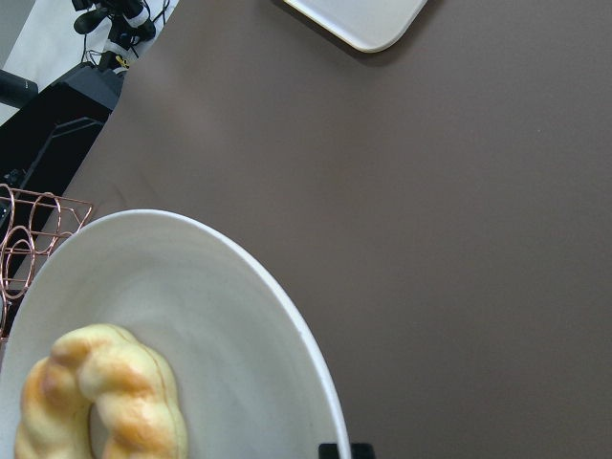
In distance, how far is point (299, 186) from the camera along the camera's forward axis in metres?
0.452

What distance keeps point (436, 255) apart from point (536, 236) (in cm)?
7.6

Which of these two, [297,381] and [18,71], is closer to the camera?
[297,381]

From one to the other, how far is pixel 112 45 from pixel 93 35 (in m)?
0.182

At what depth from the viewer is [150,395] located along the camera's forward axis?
0.604 ft

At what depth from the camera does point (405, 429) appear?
0.360m

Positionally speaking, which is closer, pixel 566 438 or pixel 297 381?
pixel 297 381

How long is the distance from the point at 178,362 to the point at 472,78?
1.047 ft

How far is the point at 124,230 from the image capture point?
191 mm

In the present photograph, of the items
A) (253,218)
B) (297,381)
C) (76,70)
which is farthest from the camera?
(76,70)

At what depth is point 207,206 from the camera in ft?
1.718

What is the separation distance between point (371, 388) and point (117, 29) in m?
0.847

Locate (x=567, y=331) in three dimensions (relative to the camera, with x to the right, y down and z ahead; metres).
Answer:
(0.182, 0.072, 0.309)

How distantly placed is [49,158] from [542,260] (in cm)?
72.6

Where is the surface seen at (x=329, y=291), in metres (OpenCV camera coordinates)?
(0.021, 0.059, 0.416)

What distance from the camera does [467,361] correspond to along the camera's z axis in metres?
0.342

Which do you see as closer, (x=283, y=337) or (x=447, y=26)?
(x=283, y=337)

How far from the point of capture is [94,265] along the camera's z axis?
0.207 m

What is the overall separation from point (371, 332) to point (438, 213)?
0.118 meters

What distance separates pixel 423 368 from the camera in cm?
35.9

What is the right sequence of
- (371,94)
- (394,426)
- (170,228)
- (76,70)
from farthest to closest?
(76,70) → (371,94) → (394,426) → (170,228)

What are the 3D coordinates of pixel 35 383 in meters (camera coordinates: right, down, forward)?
(-0.121, 0.070, 0.197)

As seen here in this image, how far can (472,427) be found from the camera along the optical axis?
0.333 meters
